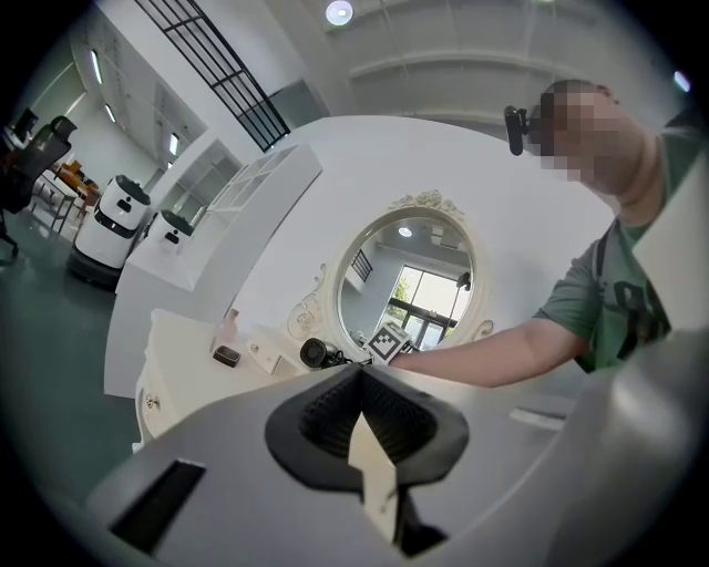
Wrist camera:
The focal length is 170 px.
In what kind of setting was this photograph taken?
It was taken in a bright indoor space with white walls and a dark greenish floor.
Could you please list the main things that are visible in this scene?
The scene includes an ornate oval mirror, a white dressing table, a person in a green shirt, white shelving, an office chair and black gripper jaws.
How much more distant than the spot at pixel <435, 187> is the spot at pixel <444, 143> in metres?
About 0.131m.
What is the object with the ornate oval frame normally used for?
Viewing one's reflection
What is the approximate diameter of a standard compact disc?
A standard compact disc is approximately 12 centimetres in diameter.
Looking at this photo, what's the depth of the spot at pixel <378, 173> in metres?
About 0.882m.
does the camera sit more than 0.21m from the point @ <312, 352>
Yep.
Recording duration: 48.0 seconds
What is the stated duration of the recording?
48.0 seconds
